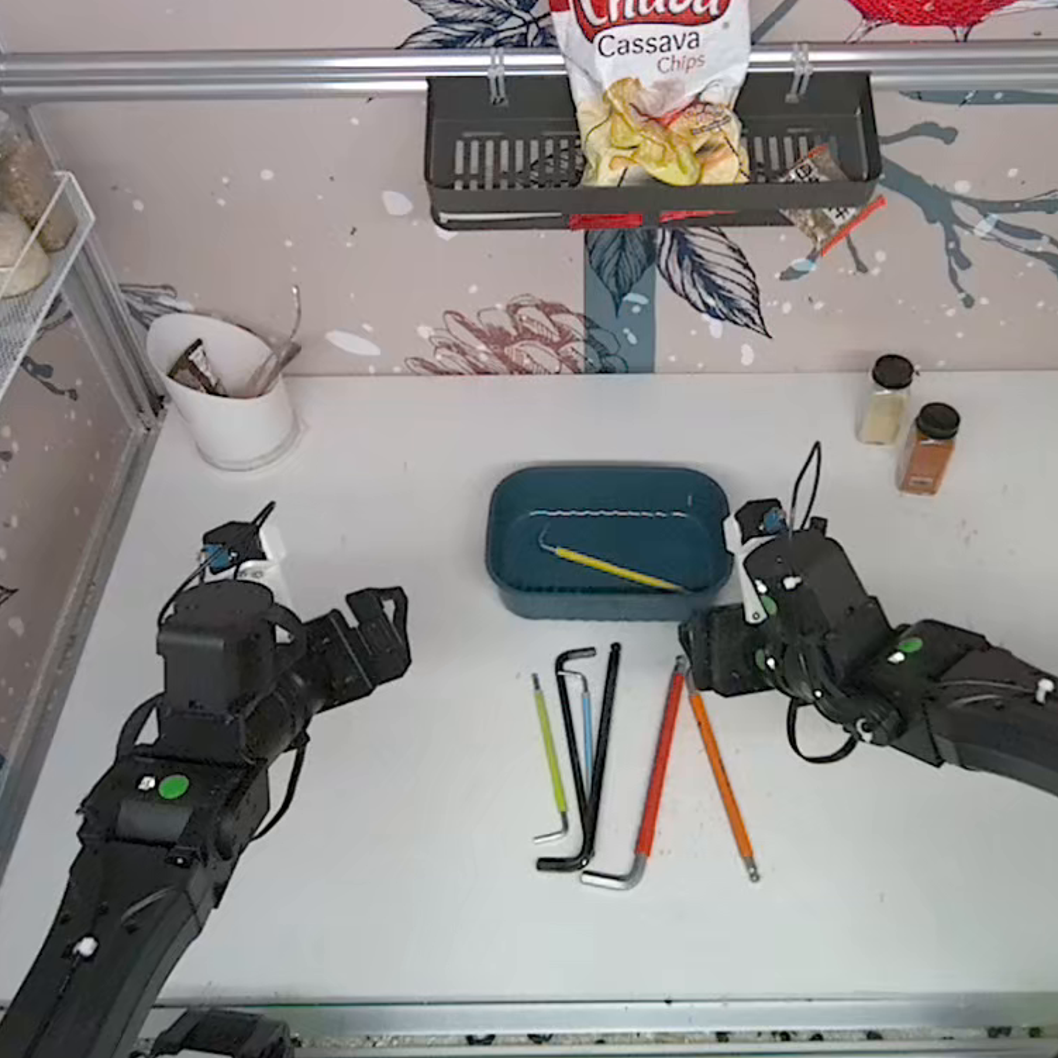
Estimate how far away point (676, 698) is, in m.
0.97
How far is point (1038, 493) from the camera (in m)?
1.14
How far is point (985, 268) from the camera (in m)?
1.18
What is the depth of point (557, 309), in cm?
121.4
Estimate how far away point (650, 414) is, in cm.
121.3
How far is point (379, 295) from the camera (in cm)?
119.6
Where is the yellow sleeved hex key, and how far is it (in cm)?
(540, 529), 109.2 cm
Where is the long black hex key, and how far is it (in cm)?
(614, 652), 100.5 cm
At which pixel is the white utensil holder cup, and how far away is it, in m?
(238, 413), 1.122 m
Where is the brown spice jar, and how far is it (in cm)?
(924, 471), 110.1 cm
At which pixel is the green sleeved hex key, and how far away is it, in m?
(548, 744), 0.946 m
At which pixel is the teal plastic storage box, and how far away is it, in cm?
(645, 543), 109.1 cm
